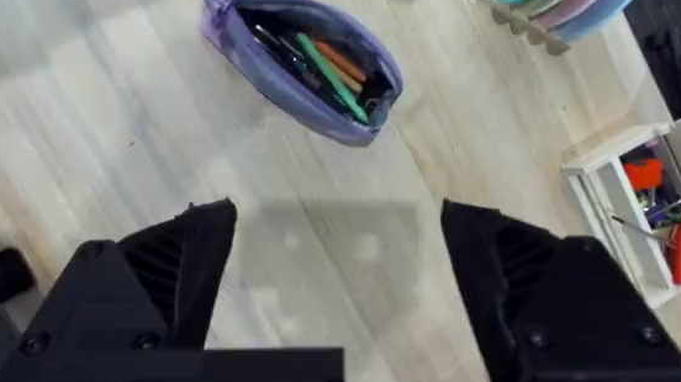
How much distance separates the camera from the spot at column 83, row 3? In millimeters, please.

459 millimeters.

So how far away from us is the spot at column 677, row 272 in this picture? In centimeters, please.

51.4 centimeters.

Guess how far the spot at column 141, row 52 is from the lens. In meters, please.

0.468 meters.

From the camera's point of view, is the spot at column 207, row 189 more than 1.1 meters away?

No.

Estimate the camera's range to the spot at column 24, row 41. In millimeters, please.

453 millimeters.

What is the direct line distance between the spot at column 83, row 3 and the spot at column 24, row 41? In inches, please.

2.8 inches.

